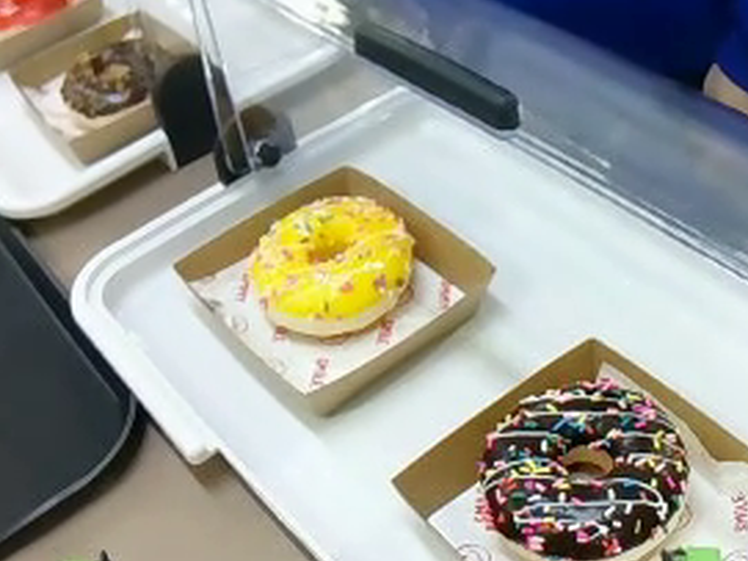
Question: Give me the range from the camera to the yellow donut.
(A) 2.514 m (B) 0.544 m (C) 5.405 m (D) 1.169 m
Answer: B

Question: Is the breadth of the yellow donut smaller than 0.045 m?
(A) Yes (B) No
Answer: B

